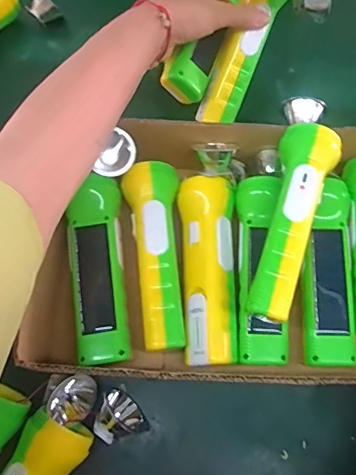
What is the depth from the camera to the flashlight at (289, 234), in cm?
37.9
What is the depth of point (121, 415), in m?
0.364
